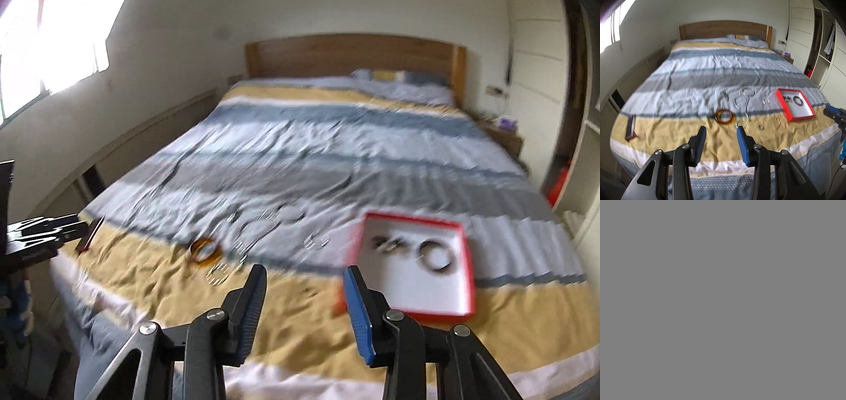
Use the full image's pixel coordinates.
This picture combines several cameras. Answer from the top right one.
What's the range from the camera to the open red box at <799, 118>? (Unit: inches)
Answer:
13.1 inches
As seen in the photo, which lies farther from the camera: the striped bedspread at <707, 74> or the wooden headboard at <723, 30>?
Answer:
the wooden headboard
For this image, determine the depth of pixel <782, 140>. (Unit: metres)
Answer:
0.291 metres
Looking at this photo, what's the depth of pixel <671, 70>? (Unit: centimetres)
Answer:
70.4 centimetres
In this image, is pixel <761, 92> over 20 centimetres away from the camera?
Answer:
yes
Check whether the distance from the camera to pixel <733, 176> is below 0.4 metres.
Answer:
yes
